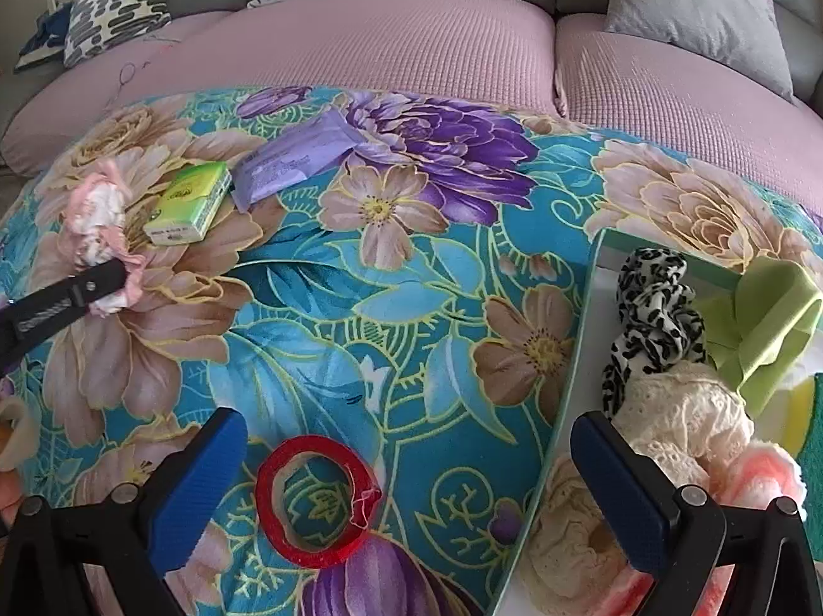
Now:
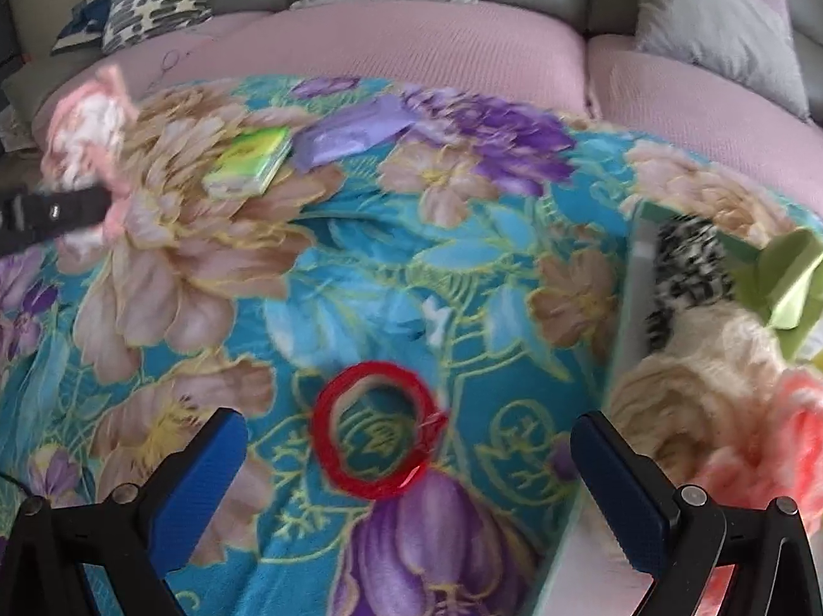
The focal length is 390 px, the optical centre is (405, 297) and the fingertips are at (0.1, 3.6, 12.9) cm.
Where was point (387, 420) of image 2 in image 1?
[328, 488]
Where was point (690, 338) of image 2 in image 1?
[643, 412]
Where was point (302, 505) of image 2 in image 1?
[257, 566]
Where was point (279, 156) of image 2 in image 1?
[218, 194]
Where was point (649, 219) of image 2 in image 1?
[613, 247]
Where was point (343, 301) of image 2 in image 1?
[281, 364]
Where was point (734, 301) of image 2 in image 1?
[702, 353]
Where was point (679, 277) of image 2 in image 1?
[639, 332]
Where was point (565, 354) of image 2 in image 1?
[511, 412]
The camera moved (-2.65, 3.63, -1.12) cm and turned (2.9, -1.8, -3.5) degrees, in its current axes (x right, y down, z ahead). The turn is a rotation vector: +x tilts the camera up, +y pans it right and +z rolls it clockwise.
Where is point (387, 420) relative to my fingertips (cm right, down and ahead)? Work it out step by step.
In image 1: (328, 488)
Lens distortion: too large to triangulate
Depth ≈ 16.2 cm
Right of the camera ≈ -0.8 cm
Down from the camera ≈ 5.3 cm
Offset = (right, down, depth) - fingertips = (-0.8, 5.3, 16.2) - (0.1, 3.6, 12.9) = (-0.9, 1.7, 3.3) cm
Is that point where the fingertips would close? no
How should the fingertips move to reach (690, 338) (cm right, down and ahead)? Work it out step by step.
In image 1: (643, 412)
Lens distortion: too large to triangulate
Depth ≈ 12.3 cm
Right of the camera ≈ 11.2 cm
Down from the camera ≈ 1.6 cm
Offset = (right, down, depth) - fingertips = (11.2, 1.6, 12.3) - (0.1, 3.6, 12.9) = (11.1, -2.0, -0.6) cm
Is that point where the fingertips would close? no
